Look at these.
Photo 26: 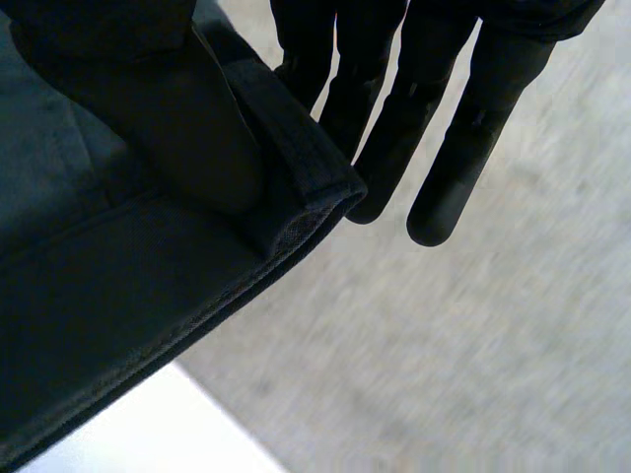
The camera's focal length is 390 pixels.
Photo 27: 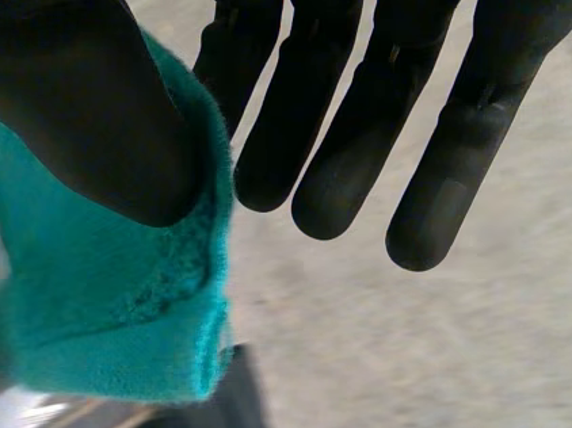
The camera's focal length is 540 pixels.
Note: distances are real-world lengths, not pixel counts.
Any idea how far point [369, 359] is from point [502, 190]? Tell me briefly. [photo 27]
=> They're about 26.2 centimetres apart.
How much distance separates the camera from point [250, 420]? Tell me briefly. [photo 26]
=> Its depth is about 59.5 centimetres.
